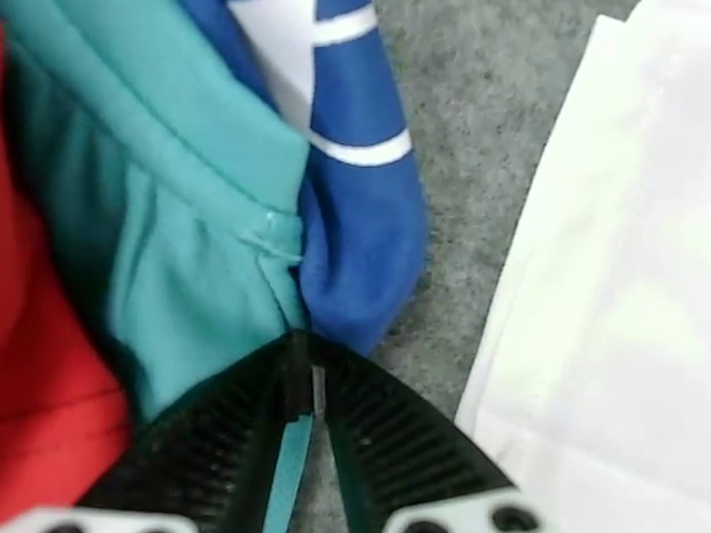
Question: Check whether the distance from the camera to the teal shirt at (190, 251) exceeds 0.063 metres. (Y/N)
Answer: Y

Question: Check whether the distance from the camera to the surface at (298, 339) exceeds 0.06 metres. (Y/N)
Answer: Y

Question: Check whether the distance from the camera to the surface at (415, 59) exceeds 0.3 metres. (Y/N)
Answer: N

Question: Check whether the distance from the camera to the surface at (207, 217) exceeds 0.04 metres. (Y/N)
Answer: Y

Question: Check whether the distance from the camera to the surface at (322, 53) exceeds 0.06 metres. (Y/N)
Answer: Y

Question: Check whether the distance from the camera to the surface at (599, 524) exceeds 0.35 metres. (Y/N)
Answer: N

